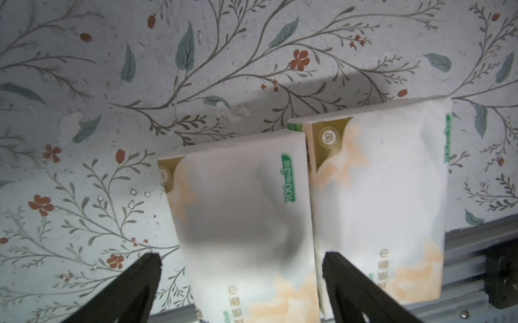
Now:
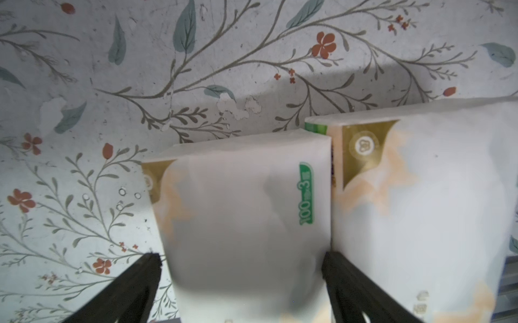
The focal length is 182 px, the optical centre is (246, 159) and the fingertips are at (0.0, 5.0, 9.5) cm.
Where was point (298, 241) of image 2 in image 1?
[286, 215]
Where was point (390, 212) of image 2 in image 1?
[352, 187]
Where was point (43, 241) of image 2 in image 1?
[61, 241]
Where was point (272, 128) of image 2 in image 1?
[261, 129]
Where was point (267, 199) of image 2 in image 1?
[258, 184]
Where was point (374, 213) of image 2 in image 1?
[340, 188]
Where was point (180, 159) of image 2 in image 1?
[188, 156]
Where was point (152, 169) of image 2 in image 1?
[166, 164]
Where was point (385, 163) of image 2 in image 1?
[345, 150]
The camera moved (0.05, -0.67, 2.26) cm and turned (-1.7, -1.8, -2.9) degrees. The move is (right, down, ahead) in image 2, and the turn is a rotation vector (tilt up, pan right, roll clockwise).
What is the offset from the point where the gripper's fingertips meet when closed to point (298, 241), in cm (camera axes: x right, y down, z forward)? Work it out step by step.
Same point in image 1: (286, 215)
Lens distortion: small
Corrected for the turn = (286, 215) rotated by (1.7, 1.8, 2.9) degrees = (289, 212)
Disparity in y = 212 − 241 = -29 px
Pixels from centre = 212 − 159 = 53 px
Depth = (focal length × move down − pixels from centre × move ahead) ÷ disparity = (182 × (-0.67) − 53 × 2.26) ÷ (-29) = (-121.94 − 119.78) ÷ (-29) = -241.72 ÷ (-29) = 8.3 cm
Right of the camera ≈ 2.4 cm
Down from the camera ≈ 3.5 cm
Offset = (right, down, depth) − fingertips = (2.4, 3.5, 8.3) − (0.0, 5.0, 9.5) = (2.4, -1.5, -1.2) cm
Between the fingers? no
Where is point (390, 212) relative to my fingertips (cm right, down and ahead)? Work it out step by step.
Same point in image 1: (352, 187)
Lens distortion: small
Corrected for the turn = (352, 187) rotated by (1.7, 1.8, 2.9) degrees = (358, 188)
Disparity in x = 358 − 390 = -32 px
Pixels from centre = 358 − 246 = 112 px
Depth = (focal length × move right − pixels from centre × move ahead) ÷ disparity = (182 × 0.05 − 112 × 2.26) ÷ (-32) = (9.1 − 253.12) ÷ (-32) = -244.02 ÷ (-32) = 7.6 cm
Right of the camera = (x − centre x) × depth ÷ focal length = (390 − 246) × 7.6 ÷ 182 = 6.0 cm
Down from the camera = (y − centre y) × depth ÷ focal length = (212 − 159) × 7.6 ÷ 182 = 2.2 cm
Offset = (right, down, depth) − fingertips = (6.0, 2.2, 7.6) − (0.0, 5.0, 9.5) = (6.0, -2.8, -1.9) cm
Between the fingers? no
